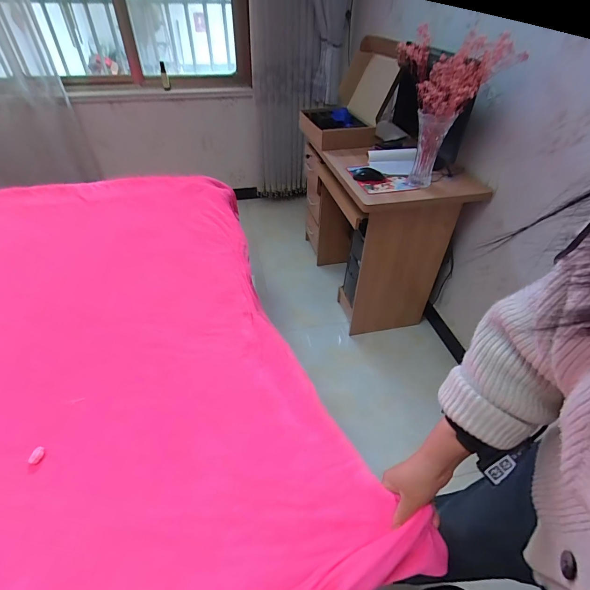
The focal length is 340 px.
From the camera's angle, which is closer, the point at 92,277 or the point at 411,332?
the point at 92,277

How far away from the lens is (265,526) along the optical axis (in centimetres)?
49.9

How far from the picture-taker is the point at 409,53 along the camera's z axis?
3.128 ft

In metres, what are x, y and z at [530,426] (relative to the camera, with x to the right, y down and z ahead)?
(0.284, 0.158, 0.405)

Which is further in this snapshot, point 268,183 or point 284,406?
point 268,183

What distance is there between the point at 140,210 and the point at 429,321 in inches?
58.51

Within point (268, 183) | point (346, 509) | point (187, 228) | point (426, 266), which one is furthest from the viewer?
point (268, 183)

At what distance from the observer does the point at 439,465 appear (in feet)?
1.532

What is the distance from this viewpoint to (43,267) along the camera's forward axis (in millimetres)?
1184

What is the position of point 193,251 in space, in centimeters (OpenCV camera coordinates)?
(-37.2, -16.1, 123.3)

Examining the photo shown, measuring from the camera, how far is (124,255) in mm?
1207

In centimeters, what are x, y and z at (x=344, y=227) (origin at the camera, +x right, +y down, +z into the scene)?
(25.5, -34.6, 173.1)

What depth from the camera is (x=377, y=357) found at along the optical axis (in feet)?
5.536

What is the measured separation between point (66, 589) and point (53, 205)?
1521 millimetres

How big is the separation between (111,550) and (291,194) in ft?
8.610

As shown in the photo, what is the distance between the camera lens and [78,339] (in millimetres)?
916

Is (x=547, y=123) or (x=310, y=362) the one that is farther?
(x=310, y=362)

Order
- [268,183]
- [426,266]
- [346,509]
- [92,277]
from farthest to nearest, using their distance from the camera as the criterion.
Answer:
[268,183], [426,266], [92,277], [346,509]

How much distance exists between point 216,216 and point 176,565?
120.4cm

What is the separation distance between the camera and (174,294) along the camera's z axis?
3.423ft

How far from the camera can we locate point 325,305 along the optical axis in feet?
6.245

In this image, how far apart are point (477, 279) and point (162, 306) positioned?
3.972ft

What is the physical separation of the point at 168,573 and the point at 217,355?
411 mm
